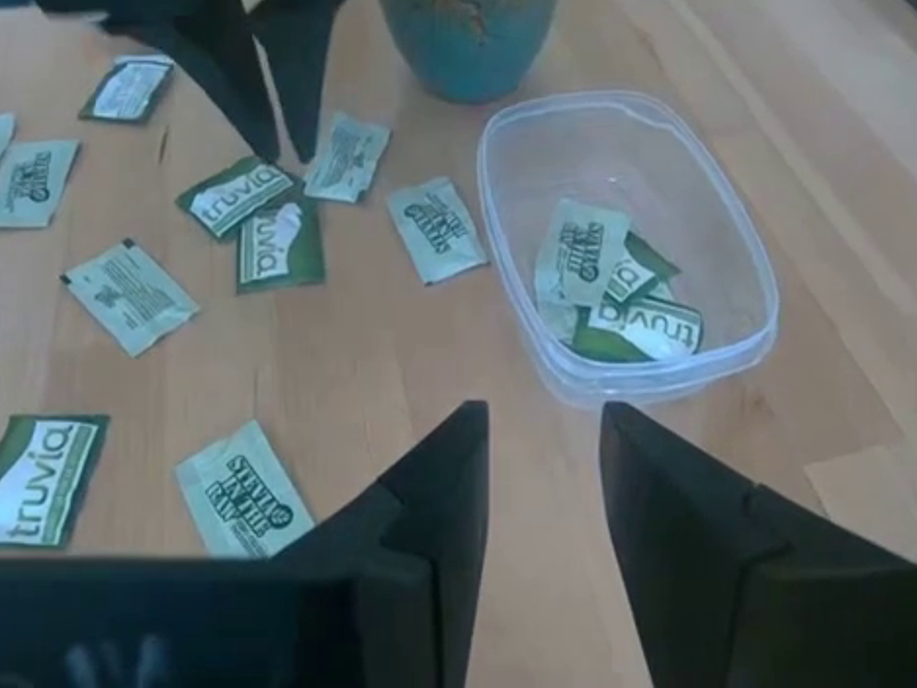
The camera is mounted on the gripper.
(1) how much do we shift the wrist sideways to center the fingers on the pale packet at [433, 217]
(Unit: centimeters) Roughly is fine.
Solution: 4cm to the left.
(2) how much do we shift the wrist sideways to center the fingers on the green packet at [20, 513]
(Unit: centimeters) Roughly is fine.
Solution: 18cm to the left.
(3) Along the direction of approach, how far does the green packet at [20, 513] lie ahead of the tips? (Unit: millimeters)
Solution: Close to 91mm.
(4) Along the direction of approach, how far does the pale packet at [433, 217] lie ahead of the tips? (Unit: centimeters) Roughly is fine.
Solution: The pale packet at [433, 217]: 21cm.
